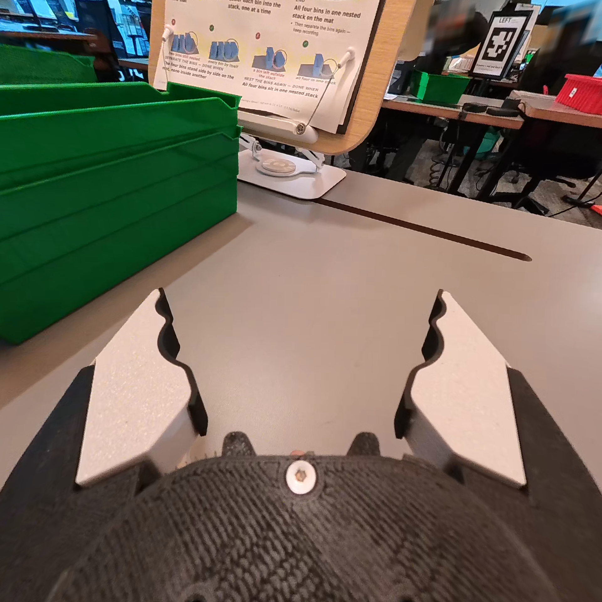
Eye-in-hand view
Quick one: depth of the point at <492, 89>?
212.2 cm

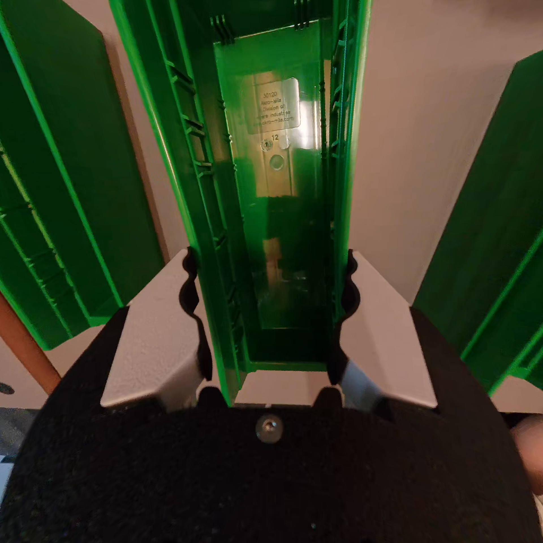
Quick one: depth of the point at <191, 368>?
6.7 cm

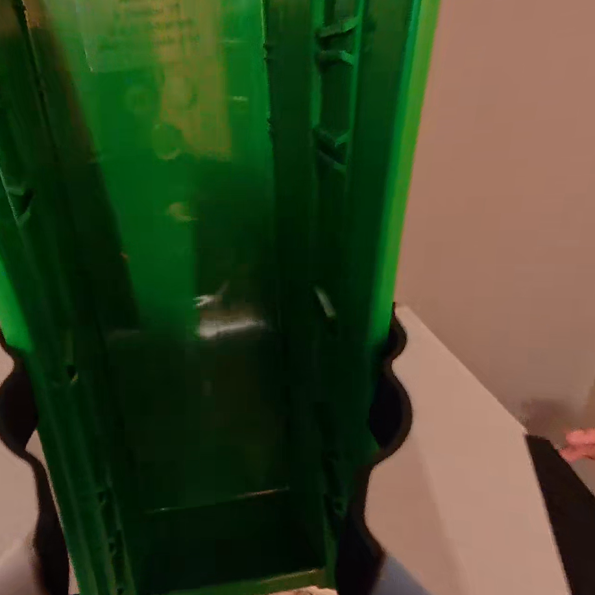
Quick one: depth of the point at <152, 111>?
17.5 cm

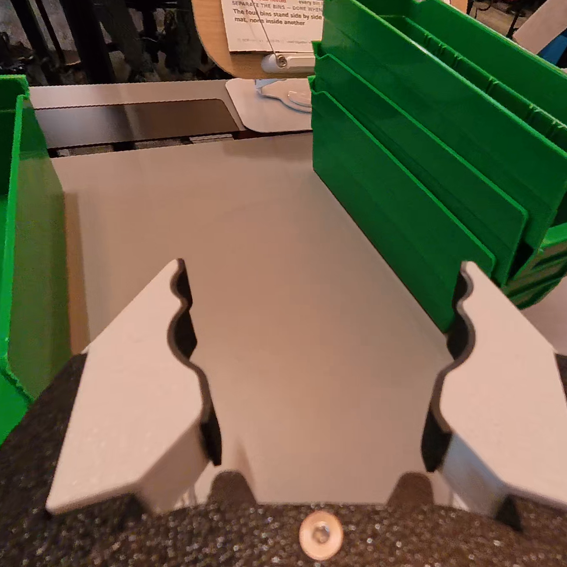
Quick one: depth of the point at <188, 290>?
13.2 cm

